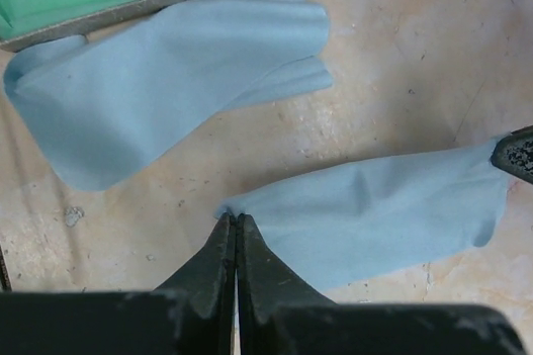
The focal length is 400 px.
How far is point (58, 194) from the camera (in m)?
0.172
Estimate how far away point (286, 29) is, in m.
0.170
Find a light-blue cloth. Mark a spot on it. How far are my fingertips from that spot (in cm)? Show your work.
Where the fingertips would meet: at (238, 225), depth: about 14.9 cm
Light-blue cloth: at (103, 105), depth: about 15.9 cm
Forward = object depth - fingertip depth = 15.9 - 14.9 = 1.0 cm
Right of the fingertips: about -5.4 cm
Down from the fingertips: about -4.7 cm
Total distance = sqrt(forward^2 + right^2 + down^2) = sqrt(1.0^2 + (-5.4)^2 + (-4.7)^2) = 7.2 cm
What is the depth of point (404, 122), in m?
0.185
